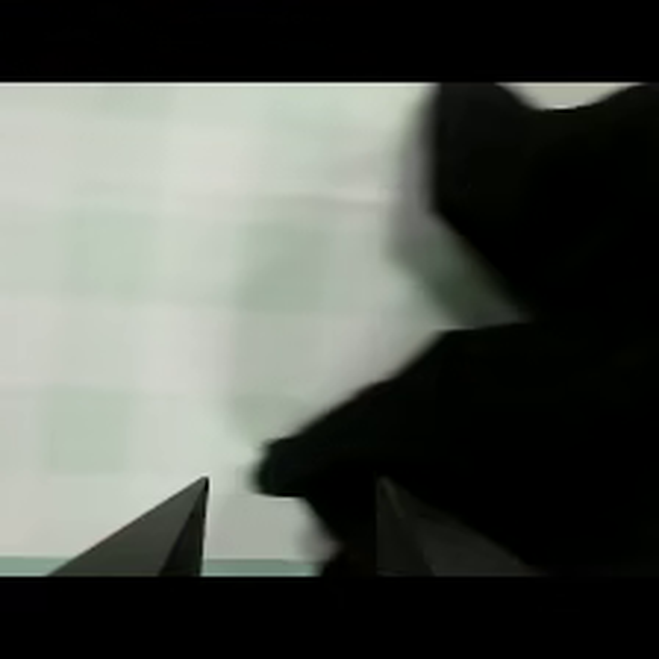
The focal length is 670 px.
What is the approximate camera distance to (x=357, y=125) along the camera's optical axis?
317mm

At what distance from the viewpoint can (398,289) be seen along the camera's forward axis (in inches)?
13.11

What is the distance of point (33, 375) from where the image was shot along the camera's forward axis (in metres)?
0.318

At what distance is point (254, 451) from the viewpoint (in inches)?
13.22

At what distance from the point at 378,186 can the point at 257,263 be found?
6.8 centimetres

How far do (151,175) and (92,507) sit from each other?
16.1cm

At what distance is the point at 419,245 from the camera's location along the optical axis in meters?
0.331

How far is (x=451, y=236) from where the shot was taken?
332mm

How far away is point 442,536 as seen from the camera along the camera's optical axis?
15.1 centimetres

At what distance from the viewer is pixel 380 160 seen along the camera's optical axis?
0.320 meters

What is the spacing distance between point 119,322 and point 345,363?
0.112 metres

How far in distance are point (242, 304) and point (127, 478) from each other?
0.334 feet

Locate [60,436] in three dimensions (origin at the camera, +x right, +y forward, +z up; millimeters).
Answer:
(-108, 323, -34)

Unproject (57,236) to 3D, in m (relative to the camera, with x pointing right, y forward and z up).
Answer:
(-0.105, 0.311, 0.060)

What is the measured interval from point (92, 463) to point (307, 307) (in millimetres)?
129

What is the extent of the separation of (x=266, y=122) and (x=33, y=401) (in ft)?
0.559

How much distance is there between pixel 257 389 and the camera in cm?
33.2

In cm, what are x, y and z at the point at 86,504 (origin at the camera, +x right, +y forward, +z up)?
(-9.7, 32.8, -6.7)
